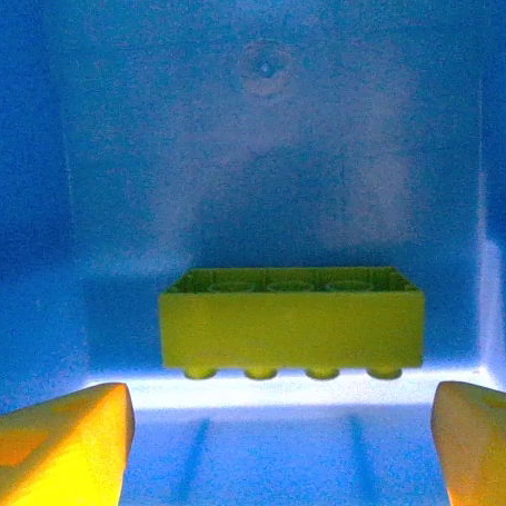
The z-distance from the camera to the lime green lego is 4.1 inches.
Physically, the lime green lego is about 2.5 inches in length.
